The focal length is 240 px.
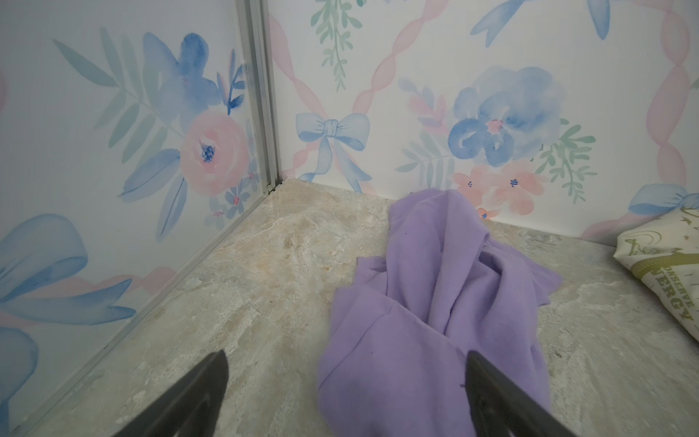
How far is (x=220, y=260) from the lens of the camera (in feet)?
1.03

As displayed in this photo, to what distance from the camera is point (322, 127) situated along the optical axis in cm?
45.9

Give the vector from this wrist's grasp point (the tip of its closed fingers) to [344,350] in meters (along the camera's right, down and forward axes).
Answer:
(0.001, 0.044, 0.104)

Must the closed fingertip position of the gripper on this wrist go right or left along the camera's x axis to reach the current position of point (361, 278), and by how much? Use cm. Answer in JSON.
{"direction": "right", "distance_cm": 2.2}

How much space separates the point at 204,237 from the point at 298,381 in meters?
0.28

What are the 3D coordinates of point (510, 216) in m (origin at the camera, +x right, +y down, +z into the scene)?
(0.305, -0.014, 0.445)

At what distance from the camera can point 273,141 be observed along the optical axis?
1.557 ft

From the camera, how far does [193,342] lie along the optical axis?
23.4cm

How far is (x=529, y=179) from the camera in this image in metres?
0.41

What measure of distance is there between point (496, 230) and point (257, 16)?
495 millimetres

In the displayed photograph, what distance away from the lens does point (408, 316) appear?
203 millimetres

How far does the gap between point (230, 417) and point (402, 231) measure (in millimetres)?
251

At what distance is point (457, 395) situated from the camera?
6.36 inches

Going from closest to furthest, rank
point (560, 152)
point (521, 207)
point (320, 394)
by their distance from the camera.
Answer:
point (320, 394), point (560, 152), point (521, 207)

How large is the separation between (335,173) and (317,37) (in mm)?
214

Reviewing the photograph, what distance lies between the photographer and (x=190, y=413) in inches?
2.86

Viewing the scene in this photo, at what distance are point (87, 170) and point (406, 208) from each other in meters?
0.39

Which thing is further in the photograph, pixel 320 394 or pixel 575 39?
pixel 575 39

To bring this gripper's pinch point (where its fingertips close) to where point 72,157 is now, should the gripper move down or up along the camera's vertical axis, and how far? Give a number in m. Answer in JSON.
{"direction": "up", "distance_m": 0.107}

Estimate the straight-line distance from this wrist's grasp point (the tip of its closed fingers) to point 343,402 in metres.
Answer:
0.11

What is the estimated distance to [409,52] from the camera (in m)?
0.36

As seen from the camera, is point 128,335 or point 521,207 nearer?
point 128,335

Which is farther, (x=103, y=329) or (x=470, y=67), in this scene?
(x=470, y=67)

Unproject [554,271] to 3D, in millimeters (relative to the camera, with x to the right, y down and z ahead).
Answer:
(295, 61, 341)

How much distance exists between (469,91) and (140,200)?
0.46 metres

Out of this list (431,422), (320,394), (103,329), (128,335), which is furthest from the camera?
(103,329)

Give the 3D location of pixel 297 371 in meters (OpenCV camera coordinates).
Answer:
(-0.042, 0.124, 0.222)
